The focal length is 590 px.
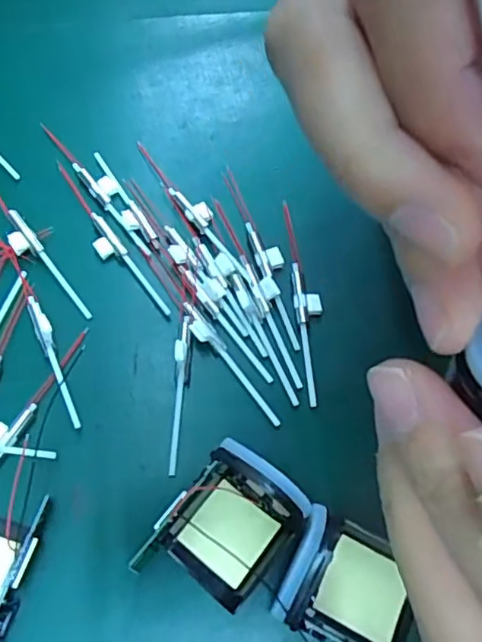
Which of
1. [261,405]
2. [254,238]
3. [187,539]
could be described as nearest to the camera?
[187,539]

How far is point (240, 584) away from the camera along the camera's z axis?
0.623ft

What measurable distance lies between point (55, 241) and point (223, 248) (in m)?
0.072

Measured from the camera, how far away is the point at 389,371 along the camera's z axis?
105mm

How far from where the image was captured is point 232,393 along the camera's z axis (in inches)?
8.83

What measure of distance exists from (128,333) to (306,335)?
0.070 meters

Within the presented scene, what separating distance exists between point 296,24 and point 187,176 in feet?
0.554

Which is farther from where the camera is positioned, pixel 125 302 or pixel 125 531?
pixel 125 302

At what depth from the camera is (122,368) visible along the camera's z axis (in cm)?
22.5

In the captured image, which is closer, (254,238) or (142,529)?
(142,529)

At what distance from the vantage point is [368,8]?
0.091 meters

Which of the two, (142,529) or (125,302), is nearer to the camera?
(142,529)

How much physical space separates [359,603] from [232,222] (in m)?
0.151

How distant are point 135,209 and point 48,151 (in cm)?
5.6

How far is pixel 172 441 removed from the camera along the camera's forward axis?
21.3 centimetres

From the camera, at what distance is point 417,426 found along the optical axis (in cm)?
10.1

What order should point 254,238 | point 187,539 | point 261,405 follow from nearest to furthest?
1. point 187,539
2. point 261,405
3. point 254,238

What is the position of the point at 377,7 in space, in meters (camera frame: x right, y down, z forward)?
(0.020, -0.047, 0.090)

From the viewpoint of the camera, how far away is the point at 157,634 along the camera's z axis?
0.610 feet

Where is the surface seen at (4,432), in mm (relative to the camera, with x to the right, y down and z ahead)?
(-85, 40, 206)

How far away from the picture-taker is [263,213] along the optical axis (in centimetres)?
25.8

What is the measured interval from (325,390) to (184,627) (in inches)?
3.71

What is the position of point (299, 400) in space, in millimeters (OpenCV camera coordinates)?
(22, 29, 223)
